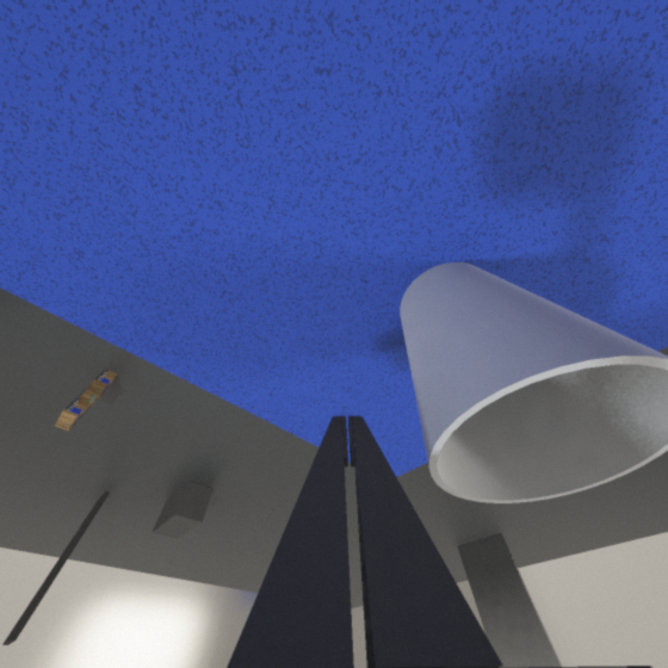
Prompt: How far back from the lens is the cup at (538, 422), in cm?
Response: I'd say 13.2 cm.

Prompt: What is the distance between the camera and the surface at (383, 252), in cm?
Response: It's 15.8 cm away.

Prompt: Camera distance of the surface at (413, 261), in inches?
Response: Roughly 6.4 in from the viewpoint.

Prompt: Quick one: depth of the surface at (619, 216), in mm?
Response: It's roughly 148 mm from the lens.

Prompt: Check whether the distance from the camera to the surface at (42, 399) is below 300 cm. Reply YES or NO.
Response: YES.

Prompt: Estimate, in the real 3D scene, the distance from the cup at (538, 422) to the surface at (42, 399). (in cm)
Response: Just about 204.2 cm.

